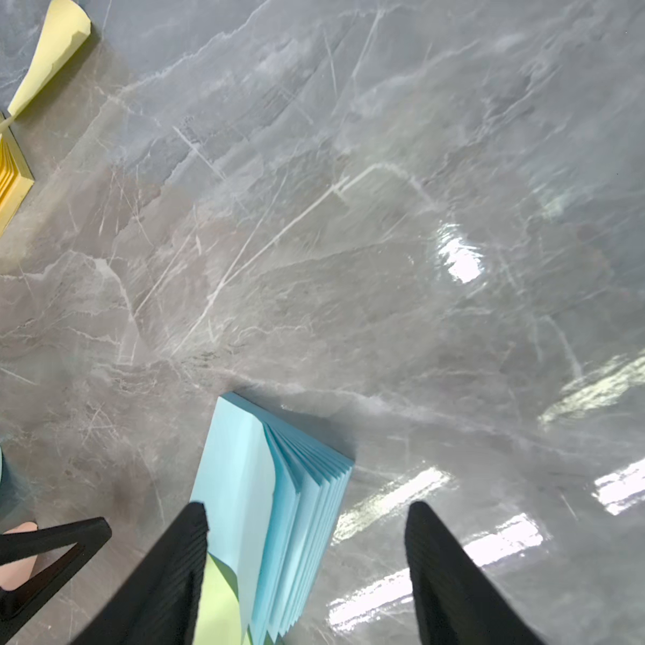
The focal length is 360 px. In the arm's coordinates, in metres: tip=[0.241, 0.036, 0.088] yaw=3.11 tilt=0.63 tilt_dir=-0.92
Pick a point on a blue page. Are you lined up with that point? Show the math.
Blue page: pixel (234, 487)
Going straight down, the gripper lands at: (382, 433)
Error right in the image ~ -0.074 m
Error up in the image ~ -0.032 m
Image right, in the arm's axes = (cos(yaw), sin(yaw)) = (cos(3.11), sin(3.11)) = (-1.000, 0.032)
Image up, in the arm's axes = (-sin(yaw), cos(yaw)) = (-0.032, -1.000)
Move = error right * image right + error up * image up = -0.074 * (-1.000, 0.032) + (-0.032) * (-0.032, -1.000) = (0.075, 0.030) m
Goal = tip + move = (0.241, 0.036) + (0.075, 0.030) = (0.316, 0.066) m
Distance to move = sqrt(0.075**2 + 0.030**2) = 0.081 m
Lined up (within 0.02 m)? 0.081 >= 0.02, so no
